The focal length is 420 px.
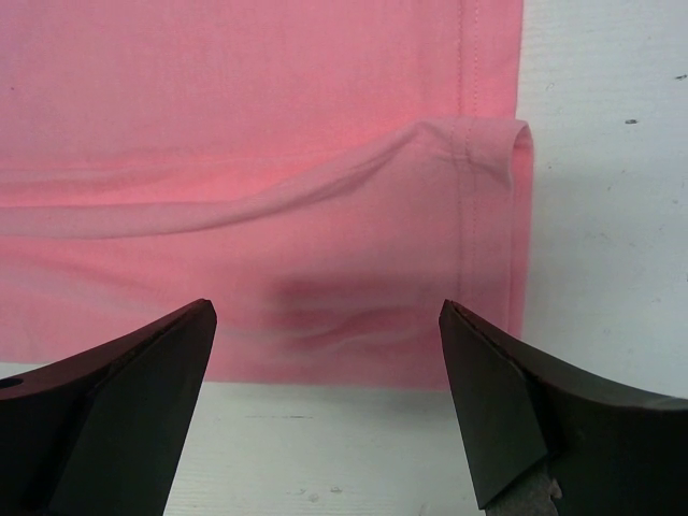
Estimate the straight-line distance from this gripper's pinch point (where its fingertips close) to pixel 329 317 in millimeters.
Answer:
60

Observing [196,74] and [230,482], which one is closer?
[196,74]

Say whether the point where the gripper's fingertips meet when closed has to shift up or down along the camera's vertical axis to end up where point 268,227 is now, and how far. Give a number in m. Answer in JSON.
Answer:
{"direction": "up", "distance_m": 0.034}

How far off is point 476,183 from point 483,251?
0.031 metres

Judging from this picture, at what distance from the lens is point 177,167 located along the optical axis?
0.641ft

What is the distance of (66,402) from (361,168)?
14.3cm

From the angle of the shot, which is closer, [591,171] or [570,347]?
[591,171]

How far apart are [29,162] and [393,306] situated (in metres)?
0.192

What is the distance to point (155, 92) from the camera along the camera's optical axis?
0.187 meters

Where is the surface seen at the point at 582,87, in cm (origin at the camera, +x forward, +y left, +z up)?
(16.6, -9.5, 7.0)

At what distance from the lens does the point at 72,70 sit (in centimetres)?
18.8

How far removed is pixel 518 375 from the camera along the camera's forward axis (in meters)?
0.085

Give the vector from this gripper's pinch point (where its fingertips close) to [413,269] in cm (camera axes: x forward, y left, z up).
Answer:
(4.7, -3.8, 1.4)

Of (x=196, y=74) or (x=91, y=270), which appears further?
(x=91, y=270)

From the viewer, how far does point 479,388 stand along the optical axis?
10.9cm

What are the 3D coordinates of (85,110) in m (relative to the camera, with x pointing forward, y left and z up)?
(0.193, 0.120, 0.072)

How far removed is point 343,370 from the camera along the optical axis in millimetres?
217

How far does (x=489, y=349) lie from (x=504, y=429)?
1.8 centimetres

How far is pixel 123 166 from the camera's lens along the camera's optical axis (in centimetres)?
19.9

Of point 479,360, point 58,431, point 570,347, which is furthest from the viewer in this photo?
point 570,347

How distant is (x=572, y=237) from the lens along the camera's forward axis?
0.600 ft

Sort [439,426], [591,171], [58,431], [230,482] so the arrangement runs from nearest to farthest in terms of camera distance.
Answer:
[58,431]
[591,171]
[439,426]
[230,482]

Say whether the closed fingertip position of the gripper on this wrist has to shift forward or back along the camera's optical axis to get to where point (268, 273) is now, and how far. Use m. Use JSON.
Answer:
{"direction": "forward", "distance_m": 0.056}

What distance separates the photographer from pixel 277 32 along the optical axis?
0.569 ft

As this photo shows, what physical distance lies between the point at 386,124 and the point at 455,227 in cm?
5.4

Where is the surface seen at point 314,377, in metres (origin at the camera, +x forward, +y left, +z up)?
(0.221, 0.016, -0.059)

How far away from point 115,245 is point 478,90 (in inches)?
7.31
